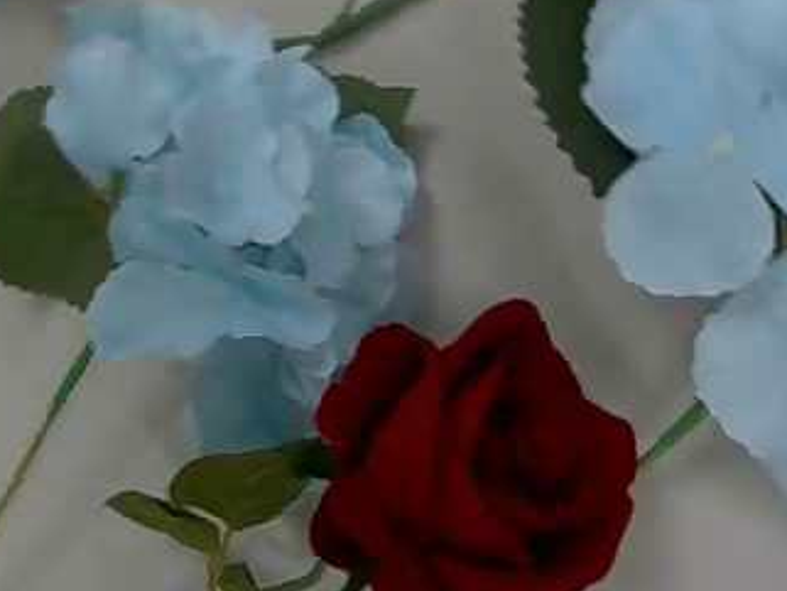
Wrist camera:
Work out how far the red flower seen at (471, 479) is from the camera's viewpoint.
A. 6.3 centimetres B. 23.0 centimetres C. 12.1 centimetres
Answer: B
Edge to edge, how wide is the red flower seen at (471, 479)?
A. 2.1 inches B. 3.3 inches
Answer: B
